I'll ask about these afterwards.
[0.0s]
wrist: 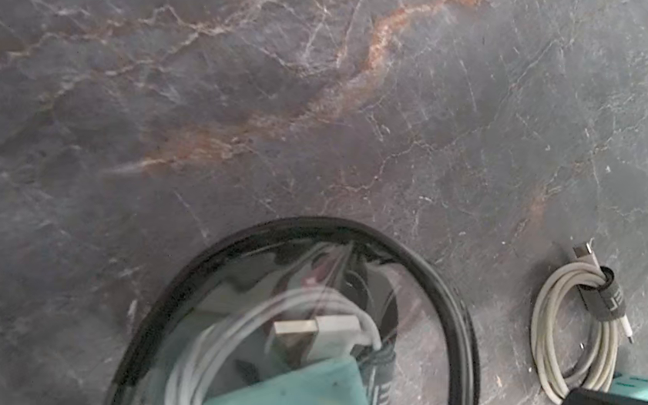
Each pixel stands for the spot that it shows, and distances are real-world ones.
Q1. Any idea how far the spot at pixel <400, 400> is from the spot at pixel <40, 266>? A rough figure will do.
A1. Best guess: 12cm.

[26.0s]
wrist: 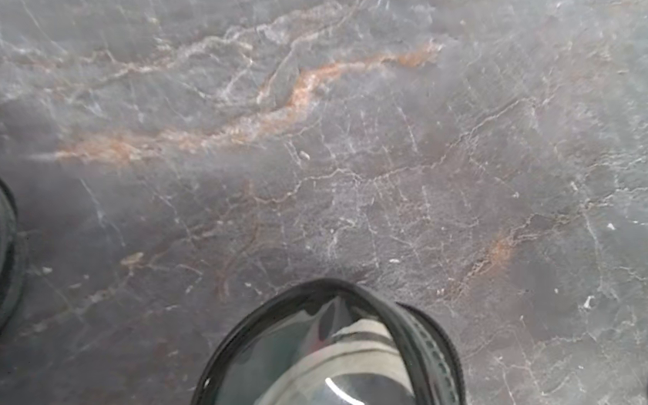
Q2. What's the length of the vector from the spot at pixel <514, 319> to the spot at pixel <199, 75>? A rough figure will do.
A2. Estimated: 17cm.

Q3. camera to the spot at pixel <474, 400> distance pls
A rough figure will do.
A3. The camera is 21cm from the spot at pixel <474, 400>.

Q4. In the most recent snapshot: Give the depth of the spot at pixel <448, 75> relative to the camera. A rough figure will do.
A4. 26cm or so.

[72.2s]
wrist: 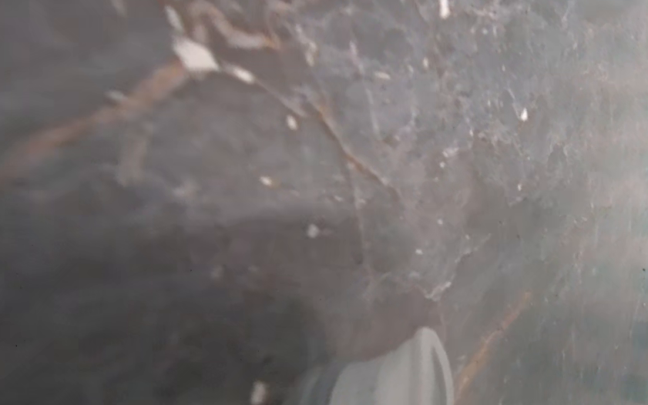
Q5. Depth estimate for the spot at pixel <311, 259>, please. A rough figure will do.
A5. 9cm.

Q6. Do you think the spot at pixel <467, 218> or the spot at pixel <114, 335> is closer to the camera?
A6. The spot at pixel <114, 335>, by the look of it.

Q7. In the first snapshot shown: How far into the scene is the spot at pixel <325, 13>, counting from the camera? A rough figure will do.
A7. Looks like 19cm.

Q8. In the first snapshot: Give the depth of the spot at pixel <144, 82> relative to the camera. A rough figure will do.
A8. Looks like 16cm.

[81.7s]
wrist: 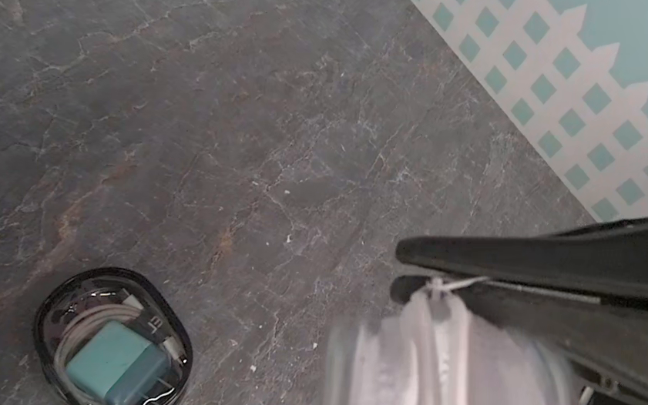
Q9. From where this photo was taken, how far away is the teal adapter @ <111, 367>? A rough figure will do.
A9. Around 37cm.

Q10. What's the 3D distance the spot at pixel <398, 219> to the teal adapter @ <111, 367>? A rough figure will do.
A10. 29cm or so.

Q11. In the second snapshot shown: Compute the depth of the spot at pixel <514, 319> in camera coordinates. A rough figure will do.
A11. 23cm.

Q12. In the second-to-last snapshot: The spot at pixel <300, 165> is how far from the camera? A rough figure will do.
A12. That's 9cm.

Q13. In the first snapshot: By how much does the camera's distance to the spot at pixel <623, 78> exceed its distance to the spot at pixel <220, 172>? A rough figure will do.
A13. My estimate is 13cm.

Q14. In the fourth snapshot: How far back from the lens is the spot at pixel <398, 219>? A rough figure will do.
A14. 54cm.

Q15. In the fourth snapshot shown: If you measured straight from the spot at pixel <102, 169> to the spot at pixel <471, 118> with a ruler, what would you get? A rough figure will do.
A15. Somewhere around 42cm.

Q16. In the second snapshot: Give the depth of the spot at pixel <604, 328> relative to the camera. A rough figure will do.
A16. 24cm.

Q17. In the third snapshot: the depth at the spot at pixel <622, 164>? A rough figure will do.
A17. It's roughly 26cm from the lens.

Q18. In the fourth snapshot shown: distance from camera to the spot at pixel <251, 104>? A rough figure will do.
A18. Around 55cm.

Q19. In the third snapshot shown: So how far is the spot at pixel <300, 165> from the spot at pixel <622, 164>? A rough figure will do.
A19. Straight line: 24cm.

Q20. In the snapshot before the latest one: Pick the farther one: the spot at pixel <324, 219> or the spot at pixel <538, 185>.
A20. The spot at pixel <538, 185> lies farther out.

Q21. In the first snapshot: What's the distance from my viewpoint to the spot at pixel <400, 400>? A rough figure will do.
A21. It's about 20cm away.

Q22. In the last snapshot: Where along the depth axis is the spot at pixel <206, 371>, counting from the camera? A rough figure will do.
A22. That's 41cm.

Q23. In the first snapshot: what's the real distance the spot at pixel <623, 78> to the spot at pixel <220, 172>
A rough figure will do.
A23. 26cm

